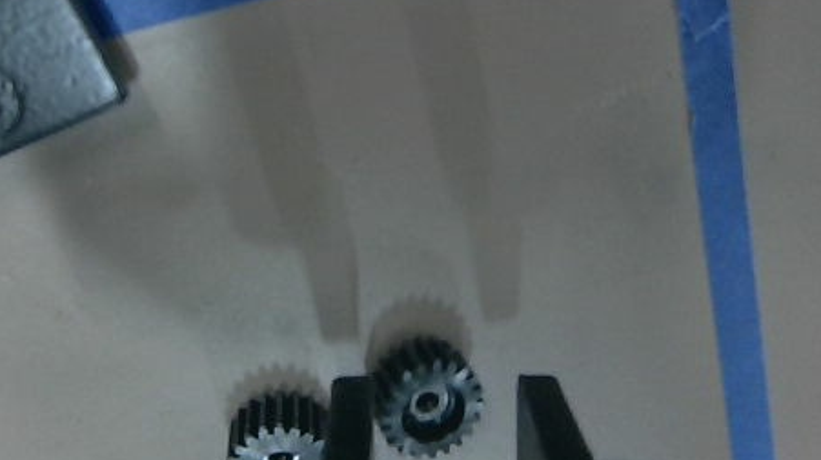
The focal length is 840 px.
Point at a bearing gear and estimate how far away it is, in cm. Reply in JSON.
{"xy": [430, 395], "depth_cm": 17.5}
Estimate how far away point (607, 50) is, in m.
0.159
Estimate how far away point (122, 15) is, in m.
0.146
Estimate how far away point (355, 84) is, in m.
0.155
